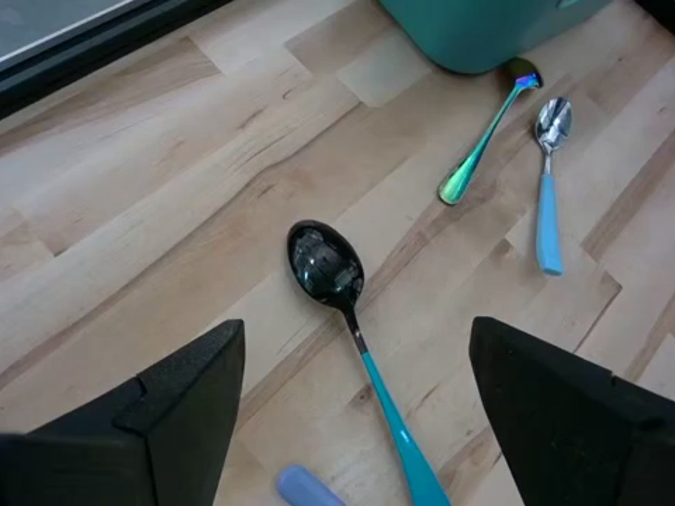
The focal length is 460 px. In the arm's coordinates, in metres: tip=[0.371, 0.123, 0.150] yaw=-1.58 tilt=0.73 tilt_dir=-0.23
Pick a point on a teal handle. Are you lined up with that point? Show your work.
Teal handle: at (421, 479)
Spot straight below the gripper: (280, 390)
Gap right in the picture ≈ 0.078 m
Gap up in the picture ≈ -0.047 m
Picture right, in the arm's axes = (cos(yaw), sin(yaw)) = (cos(-1.58), sin(-1.58)) = (-0.009, -1.000)
Picture up, in the arm's axes = (-sin(yaw), cos(yaw)) = (1.000, -0.009)
Move = gap right · picture right + gap up · picture up = 0.078 · (-0.009, -1.000) + (-0.047) · (1.000, -0.009) = (-0.048, -0.078) m
Goal = tip + move = (0.371, 0.123) + (-0.048, -0.078) = (0.323, 0.045) m
Distance to move = √((-0.048)² + (-0.078)²) = 0.092 m
Lined up (within 0.02 m)? 0.092 ≥ 0.02, so no
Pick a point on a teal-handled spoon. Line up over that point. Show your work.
Teal-handled spoon: at (328, 269)
Spot straight below the gripper: (280, 390)
Gap right in the picture ≈ 0.025 m
Gap up in the picture ≈ 0.070 m
Picture right, in the arm's axes = (cos(yaw), sin(yaw)) = (cos(-1.58), sin(-1.58)) = (-0.009, -1.000)
Picture up, in the arm's axes = (-sin(yaw), cos(yaw)) = (1.000, -0.009)
Move = gap right · picture right + gap up · picture up = 0.025 · (-0.009, -1.000) + 0.070 · (1.000, -0.009) = (0.070, -0.026) m
Goal = tip + move = (0.371, 0.123) + (0.070, -0.026) = (0.441, 0.097) m
Distance to move = √(0.070² + (-0.026)²) = 0.075 m
Lined up before moving (within 0.02 m)? 0.075 ≥ 0.02, so no
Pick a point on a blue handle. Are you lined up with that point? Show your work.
Blue handle: at (546, 232)
Spot straight below the gripper: (280, 390)
Gap right in the picture ≈ 0.184 m
Gap up in the picture ≈ 0.109 m
Picture right, in the arm's axes = (cos(yaw), sin(yaw)) = (cos(-1.58), sin(-1.58)) = (-0.009, -1.000)
Picture up, in the arm's axes = (-sin(yaw), cos(yaw)) = (1.000, -0.009)
Move = gap right · picture right + gap up · picture up = 0.184 · (-0.009, -1.000) + 0.109 · (1.000, -0.009) = (0.107, -0.185) m
Goal = tip + move = (0.371, 0.123) + (0.107, -0.185) = (0.478, -0.062) m
Distance to move = √(0.107² + (-0.185)²) = 0.214 m
Lined up (within 0.02 m)? 0.214 ≥ 0.02, so no
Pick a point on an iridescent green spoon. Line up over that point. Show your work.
Iridescent green spoon: at (521, 69)
Spot straight below the gripper: (280, 390)
Gap right in the picture ≈ 0.193 m
Gap up in the picture ≈ 0.258 m
Picture right, in the arm's axes = (cos(yaw), sin(yaw)) = (cos(-1.58), sin(-1.58)) = (-0.009, -1.000)
Picture up, in the arm's axes = (-sin(yaw), cos(yaw)) = (1.000, -0.009)
Move = gap right · picture right + gap up · picture up = 0.193 · (-0.009, -1.000) + 0.258 · (1.000, -0.009) = (0.256, -0.195) m
Goal = tip + move = (0.371, 0.123) + (0.256, -0.195) = (0.627, -0.072) m
Distance to move = √(0.256² + (-0.195)²) = 0.322 m
Lined up before moving (within 0.02 m)? 0.322 ≥ 0.02, so no
